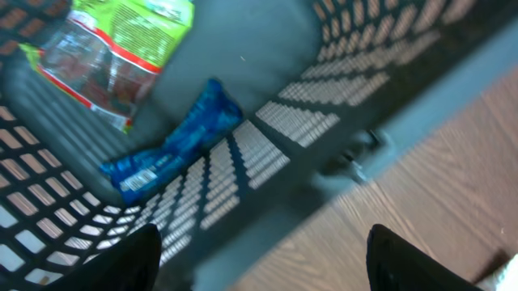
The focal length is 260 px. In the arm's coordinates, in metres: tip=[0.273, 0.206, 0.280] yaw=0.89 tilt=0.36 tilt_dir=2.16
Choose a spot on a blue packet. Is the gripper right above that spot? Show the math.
Blue packet: at (148, 169)
Where the gripper would land: (253, 222)
Gap right in the picture ≈ -0.105 m
Gap up in the picture ≈ -0.020 m (measured in the arm's xy plane; from this camera angle, the point appears above the landing spot)
Picture right, in the arm's axes = (cos(yaw), sin(yaw)) = (cos(0.89), sin(0.89)) = (0.629, 0.777)
Picture up, in the arm's axes = (-sin(yaw), cos(yaw)) = (-0.777, 0.629)
Move = gap right × picture right + gap up × picture up = -0.105 × (0.629, 0.777) + (-0.020) × (-0.777, 0.629) = (-0.051, -0.094) m
New position = tip + move = (0.273, 0.206) + (-0.051, -0.094) = (0.222, 0.112) m
Distance to move = √((-0.051)² + (-0.094)²) = 0.107 m
Lined up (within 0.02 m)? 0.107 ≥ 0.02, so no
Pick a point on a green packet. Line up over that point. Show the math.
Green packet: at (101, 59)
Where the gripper would land: (253, 222)
Gap right in the picture ≈ -0.147 m
Gap up in the picture ≈ 0.102 m
Picture right, in the arm's axes = (cos(yaw), sin(yaw)) = (cos(0.89), sin(0.89)) = (0.629, 0.777)
Picture up, in the arm's axes = (-sin(yaw), cos(yaw)) = (-0.777, 0.629)
Move = gap right × picture right + gap up × picture up = -0.147 × (0.629, 0.777) + 0.102 × (-0.777, 0.629) = (-0.172, -0.050) m
New position = tip + move = (0.273, 0.206) + (-0.172, -0.050) = (0.101, 0.156) m
Distance to move = √((-0.172)² + (-0.050)²) = 0.179 m
Lined up already (within 0.02 m)? 0.179 ≥ 0.02, so no
